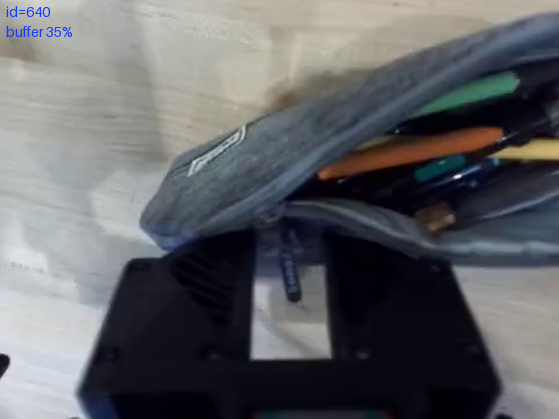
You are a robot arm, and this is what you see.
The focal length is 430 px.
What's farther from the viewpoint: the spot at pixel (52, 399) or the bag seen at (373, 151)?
the spot at pixel (52, 399)
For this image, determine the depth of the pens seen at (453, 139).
8.1 inches
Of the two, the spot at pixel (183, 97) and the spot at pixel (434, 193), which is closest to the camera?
the spot at pixel (434, 193)
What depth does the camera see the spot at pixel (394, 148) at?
8.1 inches
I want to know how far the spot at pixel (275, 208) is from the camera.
7.5 inches
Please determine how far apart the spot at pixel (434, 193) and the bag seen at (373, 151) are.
1.6 inches
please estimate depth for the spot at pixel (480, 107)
8.0 inches
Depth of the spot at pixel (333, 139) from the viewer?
7.3 inches
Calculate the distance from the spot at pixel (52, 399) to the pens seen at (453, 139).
12.9 inches
